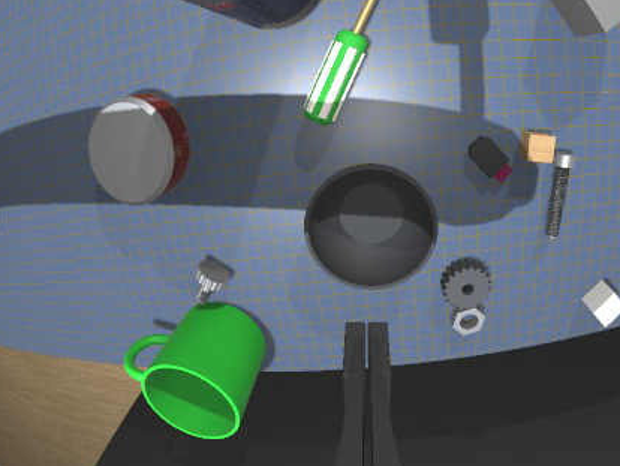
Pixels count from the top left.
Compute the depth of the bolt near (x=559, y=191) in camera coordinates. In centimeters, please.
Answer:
Its depth is about 24.3 centimeters.
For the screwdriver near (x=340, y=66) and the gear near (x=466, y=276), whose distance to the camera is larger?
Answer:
I'd go with the gear.
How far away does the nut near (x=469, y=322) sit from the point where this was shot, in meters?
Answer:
Its depth is about 0.307 meters.
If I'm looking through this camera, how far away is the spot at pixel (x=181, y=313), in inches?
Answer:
Looks like 14.2 inches.
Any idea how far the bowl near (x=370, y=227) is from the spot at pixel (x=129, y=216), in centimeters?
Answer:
About 21.7 centimeters.
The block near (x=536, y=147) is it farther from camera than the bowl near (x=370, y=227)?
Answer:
No
